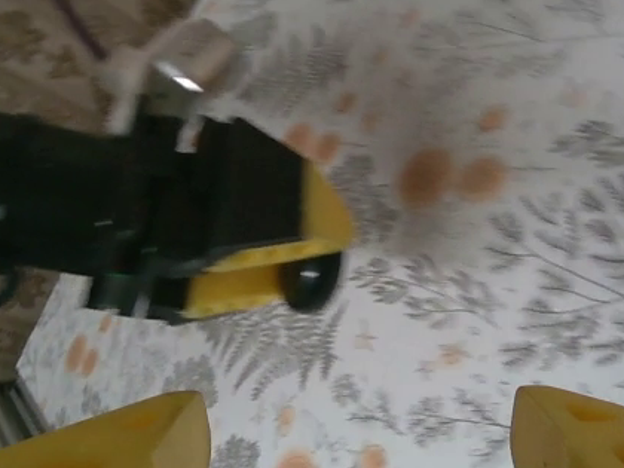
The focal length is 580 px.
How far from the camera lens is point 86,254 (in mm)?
222

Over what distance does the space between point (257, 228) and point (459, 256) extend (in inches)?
5.51

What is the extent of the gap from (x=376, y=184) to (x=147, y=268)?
20.2 cm

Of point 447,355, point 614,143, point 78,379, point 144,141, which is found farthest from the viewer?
point 78,379

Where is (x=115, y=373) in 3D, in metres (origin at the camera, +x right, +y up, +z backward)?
(-0.175, -0.124, -0.539)

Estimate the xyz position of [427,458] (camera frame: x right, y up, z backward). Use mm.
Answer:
(56, -108, -283)

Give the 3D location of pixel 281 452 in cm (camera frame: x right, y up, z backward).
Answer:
(-1.8, -12.9, -35.5)

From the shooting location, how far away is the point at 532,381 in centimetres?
25.8

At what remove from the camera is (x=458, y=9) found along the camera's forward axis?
0.38 metres

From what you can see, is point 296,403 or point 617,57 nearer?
point 617,57

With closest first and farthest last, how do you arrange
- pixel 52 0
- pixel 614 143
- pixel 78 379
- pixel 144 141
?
1. pixel 144 141
2. pixel 614 143
3. pixel 78 379
4. pixel 52 0

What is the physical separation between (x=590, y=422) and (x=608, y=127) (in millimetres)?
238

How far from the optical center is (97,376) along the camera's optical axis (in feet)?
1.84

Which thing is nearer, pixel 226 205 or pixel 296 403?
pixel 226 205

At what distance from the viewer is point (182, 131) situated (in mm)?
226

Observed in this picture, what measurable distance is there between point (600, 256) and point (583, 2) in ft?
0.50

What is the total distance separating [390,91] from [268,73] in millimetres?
179

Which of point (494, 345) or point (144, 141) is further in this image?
point (494, 345)

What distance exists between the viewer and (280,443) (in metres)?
0.36

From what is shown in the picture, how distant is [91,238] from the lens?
218 millimetres

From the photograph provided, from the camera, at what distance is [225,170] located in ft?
0.71

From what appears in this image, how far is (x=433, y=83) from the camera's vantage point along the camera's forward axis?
37.5 cm

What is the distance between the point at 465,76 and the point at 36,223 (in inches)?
10.24
